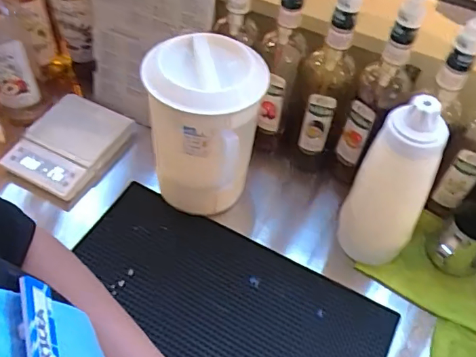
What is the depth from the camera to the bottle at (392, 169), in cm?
62.6
